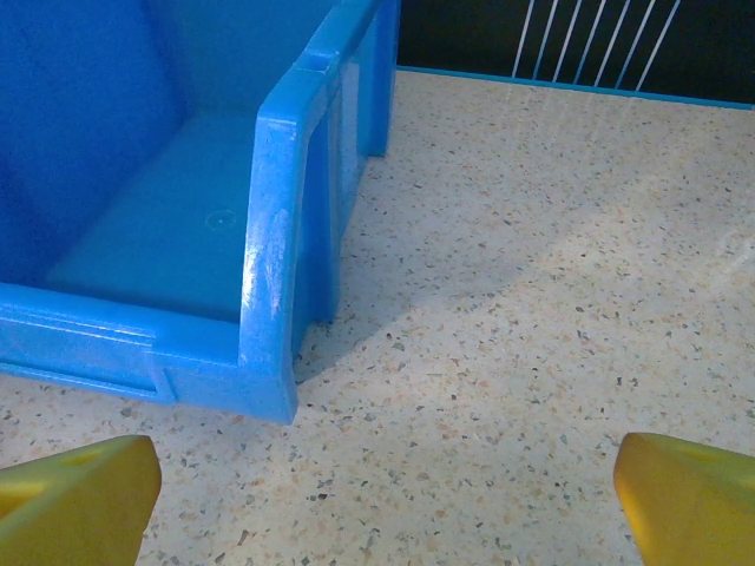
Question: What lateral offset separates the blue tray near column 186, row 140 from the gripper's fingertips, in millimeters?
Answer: 126 to the left

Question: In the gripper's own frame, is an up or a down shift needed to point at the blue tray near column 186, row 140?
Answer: up

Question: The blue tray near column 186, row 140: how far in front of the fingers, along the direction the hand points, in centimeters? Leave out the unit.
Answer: 24

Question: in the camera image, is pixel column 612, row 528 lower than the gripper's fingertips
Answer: yes

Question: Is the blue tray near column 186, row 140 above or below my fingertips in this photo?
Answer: above

